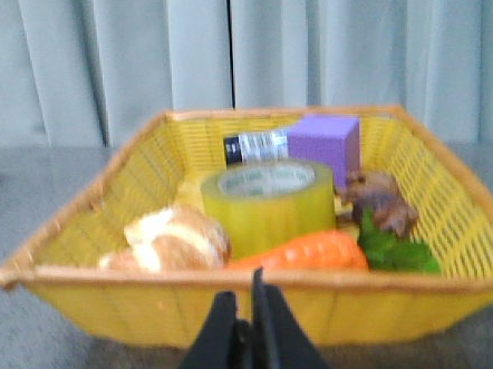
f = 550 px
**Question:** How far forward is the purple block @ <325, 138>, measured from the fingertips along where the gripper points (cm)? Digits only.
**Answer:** 42.0

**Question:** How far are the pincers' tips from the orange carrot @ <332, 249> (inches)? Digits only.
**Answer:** 9.8

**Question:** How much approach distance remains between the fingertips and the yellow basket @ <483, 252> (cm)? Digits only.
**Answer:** 19.7

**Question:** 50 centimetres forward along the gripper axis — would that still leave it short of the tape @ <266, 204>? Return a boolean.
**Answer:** False

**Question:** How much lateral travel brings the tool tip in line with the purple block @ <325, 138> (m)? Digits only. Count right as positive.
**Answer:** +0.078

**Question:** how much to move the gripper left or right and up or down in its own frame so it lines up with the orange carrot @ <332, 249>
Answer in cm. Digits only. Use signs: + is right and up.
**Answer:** (+5.7, -9.6)

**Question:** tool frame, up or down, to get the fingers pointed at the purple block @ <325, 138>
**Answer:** down

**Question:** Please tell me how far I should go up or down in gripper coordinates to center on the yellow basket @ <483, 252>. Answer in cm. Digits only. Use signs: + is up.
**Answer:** -8.5

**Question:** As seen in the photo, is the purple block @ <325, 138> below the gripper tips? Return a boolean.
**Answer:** False

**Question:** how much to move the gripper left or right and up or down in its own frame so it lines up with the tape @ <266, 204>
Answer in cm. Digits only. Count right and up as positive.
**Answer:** (+1.5, -8.8)

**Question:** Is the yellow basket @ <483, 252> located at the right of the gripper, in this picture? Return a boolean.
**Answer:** True

